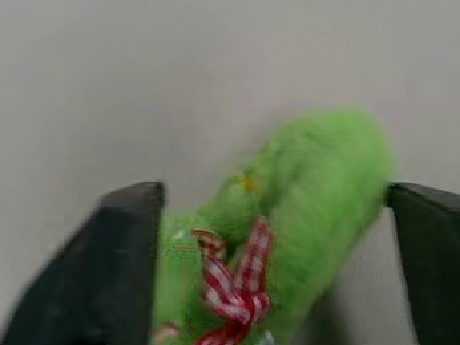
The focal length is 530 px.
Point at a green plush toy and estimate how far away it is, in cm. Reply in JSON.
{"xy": [285, 219], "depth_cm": 10.3}
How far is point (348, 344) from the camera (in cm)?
11.4
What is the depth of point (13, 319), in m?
0.067
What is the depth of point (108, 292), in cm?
6.6
